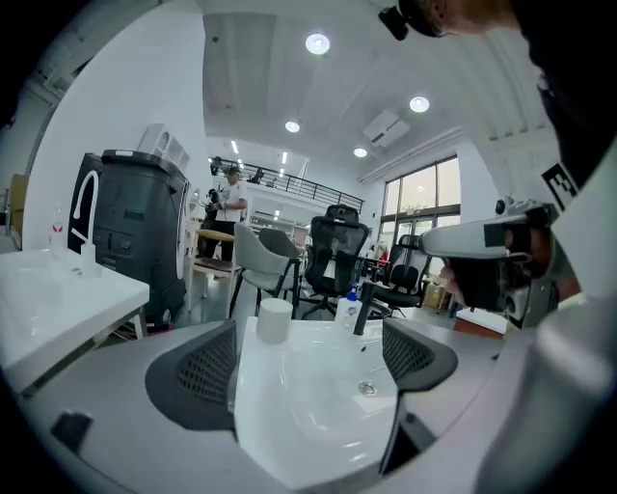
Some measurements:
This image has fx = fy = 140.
Input: Distance between the spot at (205, 181) and the bottle at pixel (351, 310) please
Report lengths in centimeters.
Output: Close to 446 cm.
Input: I'd like to know the distance between the cup at pixel (273, 320) and the spot at (439, 192). Report lengths in centimeters.
Output: They're about 541 cm apart.
Input: Does the gap between the lens and the spot at (304, 128) exceed 210 cm?
Output: yes
